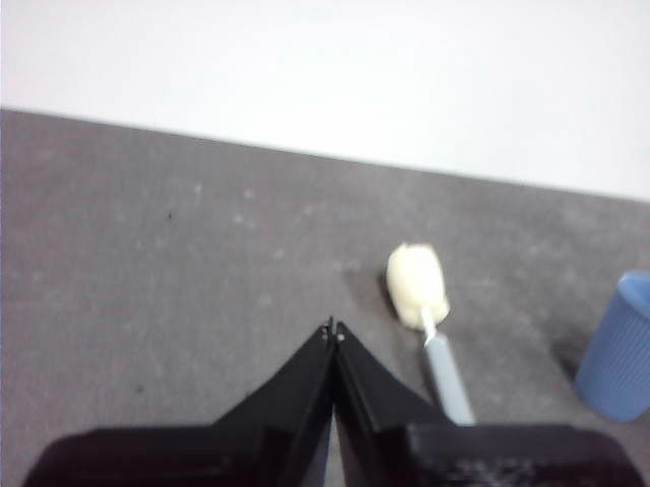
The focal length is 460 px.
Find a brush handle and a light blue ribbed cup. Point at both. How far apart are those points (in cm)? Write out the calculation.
Brush handle: pixel (439, 352), depth ≈ 38.7 cm
Light blue ribbed cup: pixel (612, 379), depth ≈ 39.1 cm
Difference across the image ≈ 14.9 cm
Depth difference = 39.1 − 38.7 = 0.4 cm
Straight-line distance = √(difference across the image² + depth difference²) = √(14.9² + 0.4²) = 14.9 cm
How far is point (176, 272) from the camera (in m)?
0.437
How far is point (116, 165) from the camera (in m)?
0.602
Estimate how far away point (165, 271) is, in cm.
43.5
